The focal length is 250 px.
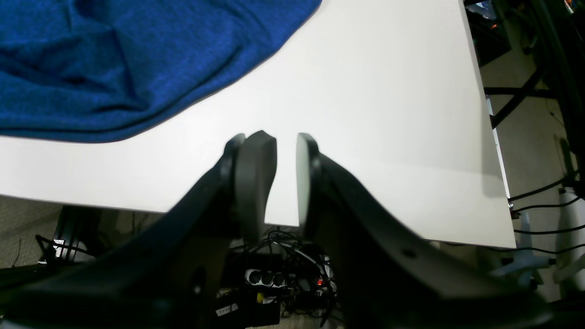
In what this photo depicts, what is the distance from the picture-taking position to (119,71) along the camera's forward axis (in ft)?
0.602

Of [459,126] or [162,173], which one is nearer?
[162,173]

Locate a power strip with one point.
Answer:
(269,276)

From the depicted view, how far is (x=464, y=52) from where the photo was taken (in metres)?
0.412

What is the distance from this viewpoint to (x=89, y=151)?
0.549 feet

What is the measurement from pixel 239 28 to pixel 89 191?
0.189 metres

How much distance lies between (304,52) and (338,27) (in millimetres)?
69

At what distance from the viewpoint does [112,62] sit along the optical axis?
18.4 cm

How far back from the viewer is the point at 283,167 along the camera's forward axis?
0.225m

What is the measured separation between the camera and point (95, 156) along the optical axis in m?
0.168

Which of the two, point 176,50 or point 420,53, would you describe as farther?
point 420,53

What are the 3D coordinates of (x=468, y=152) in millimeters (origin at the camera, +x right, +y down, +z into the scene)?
(240, -16, 336)

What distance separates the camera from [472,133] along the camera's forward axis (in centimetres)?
35.4

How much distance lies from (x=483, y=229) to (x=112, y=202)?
0.392 meters

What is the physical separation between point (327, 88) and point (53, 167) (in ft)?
0.765

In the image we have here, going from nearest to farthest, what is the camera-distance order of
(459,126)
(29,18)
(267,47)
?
(29,18), (267,47), (459,126)

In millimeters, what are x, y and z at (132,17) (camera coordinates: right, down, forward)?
(-130, -122, 204)

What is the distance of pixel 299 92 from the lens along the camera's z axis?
0.248 m
